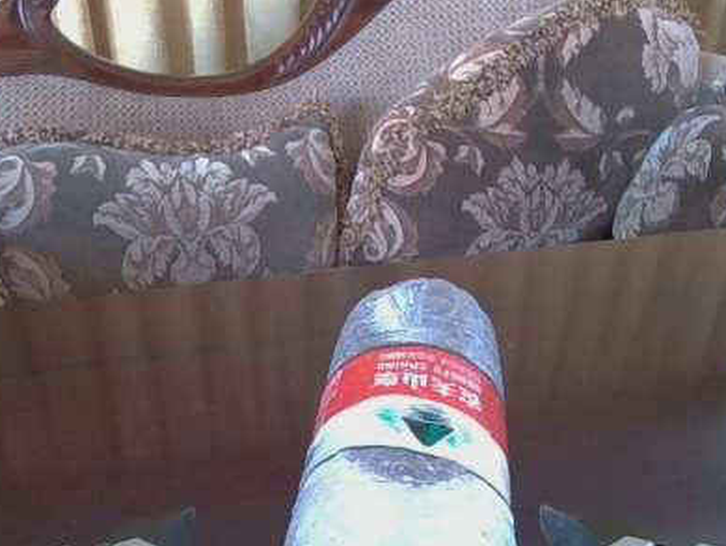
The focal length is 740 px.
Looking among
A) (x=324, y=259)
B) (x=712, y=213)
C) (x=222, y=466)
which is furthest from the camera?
(x=324, y=259)

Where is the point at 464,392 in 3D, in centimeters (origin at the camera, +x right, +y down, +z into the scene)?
(3.1, 3.7, 22.7)

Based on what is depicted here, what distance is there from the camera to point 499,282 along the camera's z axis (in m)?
0.424

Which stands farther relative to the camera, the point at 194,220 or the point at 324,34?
the point at 324,34

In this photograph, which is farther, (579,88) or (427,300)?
(579,88)

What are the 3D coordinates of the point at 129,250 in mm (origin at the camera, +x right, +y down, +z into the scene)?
(-408, -37, 1276)

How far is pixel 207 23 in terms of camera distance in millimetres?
2004

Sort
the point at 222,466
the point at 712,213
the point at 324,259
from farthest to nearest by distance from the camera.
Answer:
the point at 324,259 → the point at 712,213 → the point at 222,466

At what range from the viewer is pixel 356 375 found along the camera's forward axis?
232 millimetres

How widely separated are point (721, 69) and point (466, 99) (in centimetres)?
55.9

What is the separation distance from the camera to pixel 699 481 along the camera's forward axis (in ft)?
0.892

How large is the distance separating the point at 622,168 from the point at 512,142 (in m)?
0.232

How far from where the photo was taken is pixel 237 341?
36.2 centimetres

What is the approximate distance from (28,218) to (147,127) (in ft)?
1.104

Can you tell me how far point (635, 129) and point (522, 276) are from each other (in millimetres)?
1160

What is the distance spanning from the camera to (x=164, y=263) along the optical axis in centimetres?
129.9

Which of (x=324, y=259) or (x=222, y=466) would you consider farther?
(x=324, y=259)

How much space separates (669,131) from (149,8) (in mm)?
1292

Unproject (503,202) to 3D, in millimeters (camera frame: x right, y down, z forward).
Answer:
(264, -129, 1417)

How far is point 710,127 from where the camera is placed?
4.363 ft

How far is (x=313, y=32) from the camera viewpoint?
61.53 inches

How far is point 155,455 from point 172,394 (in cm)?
4.4

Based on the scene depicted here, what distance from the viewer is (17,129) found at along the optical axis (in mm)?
1267
